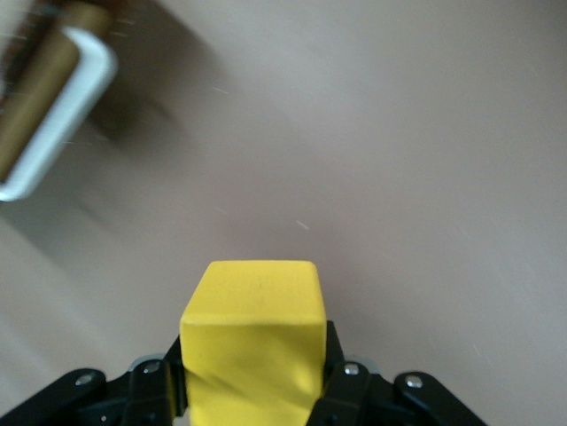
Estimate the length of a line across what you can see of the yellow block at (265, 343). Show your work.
Real span ≈ 4.9 cm
Edge pixels: (181, 343), (325, 343)
Span in the image = 325 − 181 = 144 px
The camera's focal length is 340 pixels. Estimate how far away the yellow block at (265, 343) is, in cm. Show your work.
Depth = focal length × real span / span in the image = 340 × 4.9 / 144 = 11.6 cm
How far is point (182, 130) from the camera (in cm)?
42.3
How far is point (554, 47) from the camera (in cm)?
35.9
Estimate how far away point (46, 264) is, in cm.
47.6
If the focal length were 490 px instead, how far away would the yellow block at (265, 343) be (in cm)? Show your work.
Depth = focal length × real span / span in the image = 490 × 4.9 / 144 = 16.7 cm
